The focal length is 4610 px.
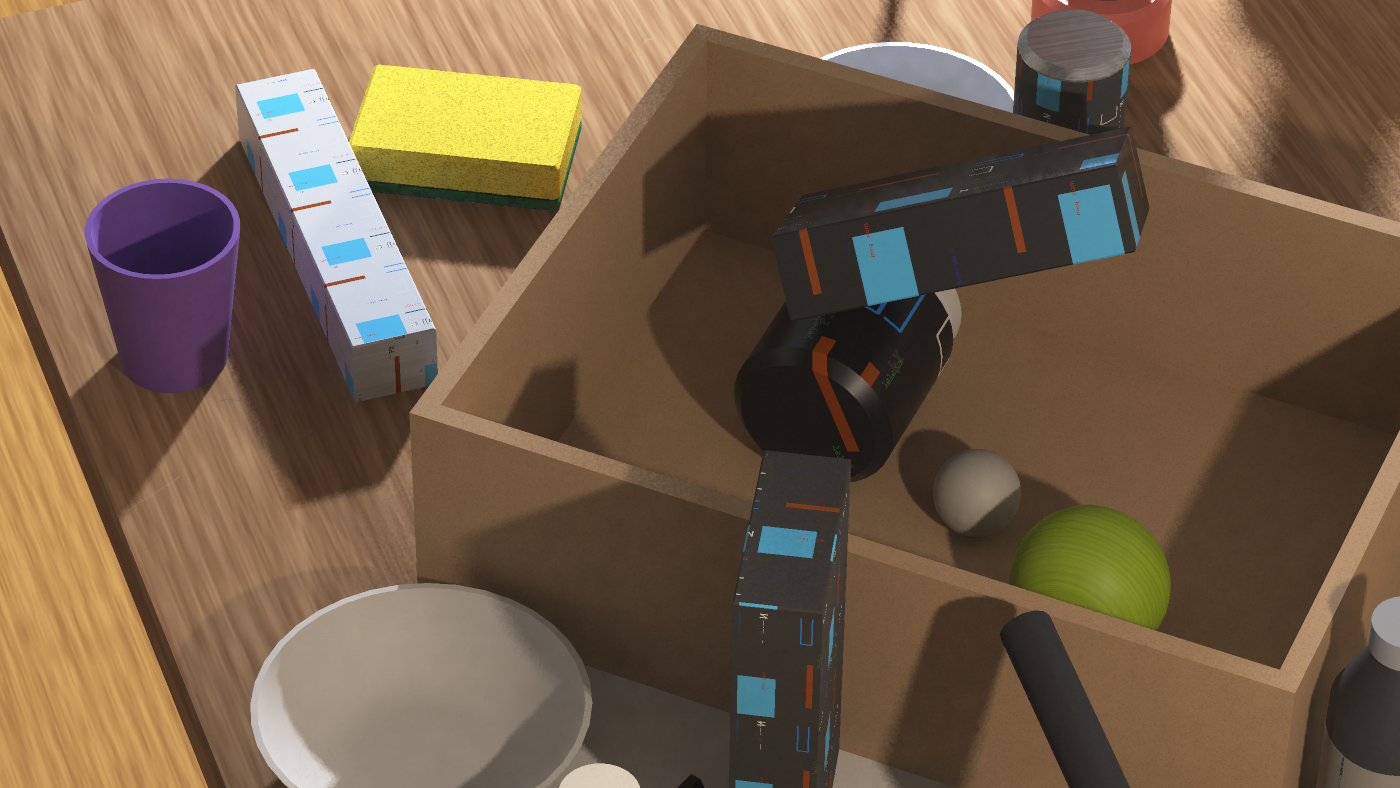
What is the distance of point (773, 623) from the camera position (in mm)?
1822

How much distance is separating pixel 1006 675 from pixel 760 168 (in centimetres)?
37.7

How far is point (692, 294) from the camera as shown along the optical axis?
2.214 m

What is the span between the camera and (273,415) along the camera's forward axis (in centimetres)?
215.3

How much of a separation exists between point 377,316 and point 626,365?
4.75 inches

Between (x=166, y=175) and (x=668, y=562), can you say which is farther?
(x=166, y=175)

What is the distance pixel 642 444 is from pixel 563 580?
148 mm

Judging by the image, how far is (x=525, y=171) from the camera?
224.9cm

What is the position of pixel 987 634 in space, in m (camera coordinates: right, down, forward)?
(0.119, 0.100, 1.912)

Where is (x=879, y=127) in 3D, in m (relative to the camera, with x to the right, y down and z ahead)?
(0.084, -0.125, 2.159)

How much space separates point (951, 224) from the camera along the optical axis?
78.63 inches

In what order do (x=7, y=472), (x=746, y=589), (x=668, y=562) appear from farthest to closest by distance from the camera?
1. (x=7, y=472)
2. (x=668, y=562)
3. (x=746, y=589)

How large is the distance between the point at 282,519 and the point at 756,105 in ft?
0.993

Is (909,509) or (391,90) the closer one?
(909,509)

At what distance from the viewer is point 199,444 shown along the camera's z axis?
2.138 metres

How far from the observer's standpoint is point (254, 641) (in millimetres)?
2043

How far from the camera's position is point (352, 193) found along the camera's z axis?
7.276ft
